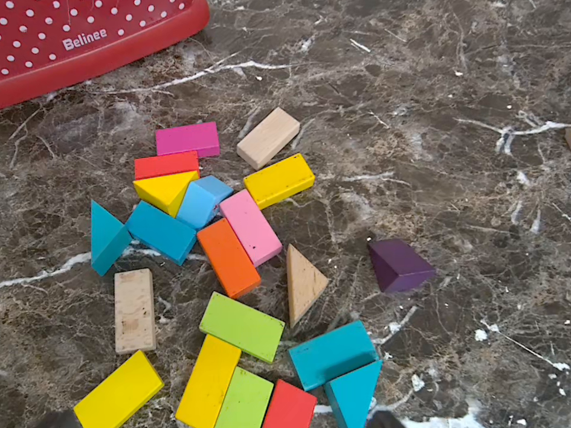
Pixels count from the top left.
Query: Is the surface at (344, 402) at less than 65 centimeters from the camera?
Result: Yep
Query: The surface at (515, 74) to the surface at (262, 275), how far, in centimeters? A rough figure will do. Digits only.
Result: 33
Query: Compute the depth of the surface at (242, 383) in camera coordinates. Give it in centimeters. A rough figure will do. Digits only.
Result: 30
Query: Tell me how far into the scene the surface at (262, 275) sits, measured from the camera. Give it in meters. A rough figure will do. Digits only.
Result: 0.35
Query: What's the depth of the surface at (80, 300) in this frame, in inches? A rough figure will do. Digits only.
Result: 13
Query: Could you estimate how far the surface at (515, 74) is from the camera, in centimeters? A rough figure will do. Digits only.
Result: 46
